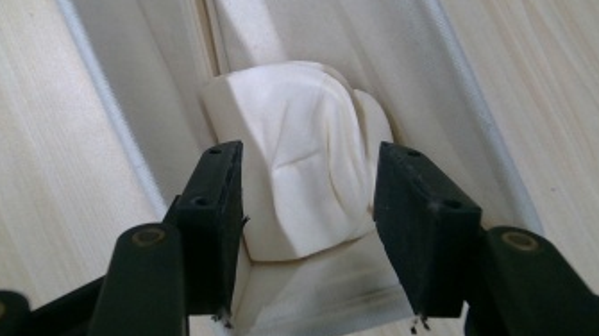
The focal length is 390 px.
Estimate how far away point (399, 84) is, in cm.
16.3
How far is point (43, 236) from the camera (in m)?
0.22
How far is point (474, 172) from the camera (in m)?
0.13
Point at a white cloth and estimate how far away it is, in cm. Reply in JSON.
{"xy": [310, 126], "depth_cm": 15.9}
